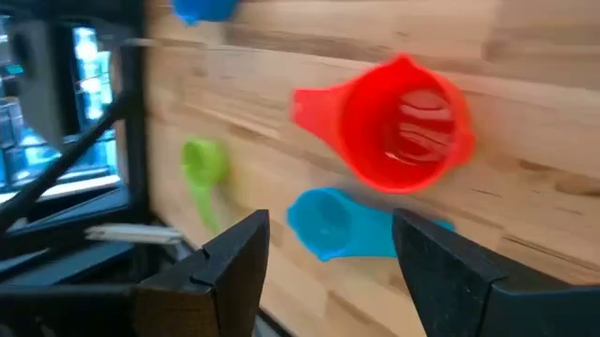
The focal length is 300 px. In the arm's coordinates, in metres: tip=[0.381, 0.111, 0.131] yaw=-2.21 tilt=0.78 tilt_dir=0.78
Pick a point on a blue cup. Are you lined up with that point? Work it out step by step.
Blue cup: at (342, 229)
Going straight down, the gripper lands at: (440, 171)
Gap right in the image: about -0.088 m
Gap up in the image: about -0.076 m
Image right, in the arm's axes = (cos(yaw), sin(yaw)) = (cos(-2.21), sin(-2.21)) = (-0.597, -0.803)
Image up, in the arm's axes = (-sin(yaw), cos(yaw)) = (0.803, -0.597)
Move = gap right * image right + gap up * image up = -0.088 * (-0.597, -0.803) + (-0.076) * (0.803, -0.597) = (-0.008, 0.116) m
New position = tip + move = (0.381, 0.111) + (-0.008, 0.116) = (0.373, 0.227) m
Length of the move = sqrt((-0.008)^2 + 0.116^2) = 0.116 m
Lined up (within 0.02 m)? 0.116 >= 0.02, so no
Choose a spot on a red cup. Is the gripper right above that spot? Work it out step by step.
Red cup: at (390, 120)
Going straight down, the gripper lands at: (440, 171)
Gap right in the image: about -0.055 m
Gap up in the image: about 0.023 m
Image right, in the arm's axes = (cos(yaw), sin(yaw)) = (cos(-2.21), sin(-2.21)) = (-0.597, -0.803)
Image up, in the arm's axes = (-sin(yaw), cos(yaw)) = (0.803, -0.597)
Move = gap right * image right + gap up * image up = -0.055 * (-0.597, -0.803) + 0.023 * (0.803, -0.597) = (0.051, 0.030) m
New position = tip + move = (0.381, 0.111) + (0.051, 0.030) = (0.432, 0.141) m
Length of the move = sqrt(0.051^2 + 0.030^2) = 0.059 m
Lined up (within 0.02 m)? 0.059 >= 0.02, so no
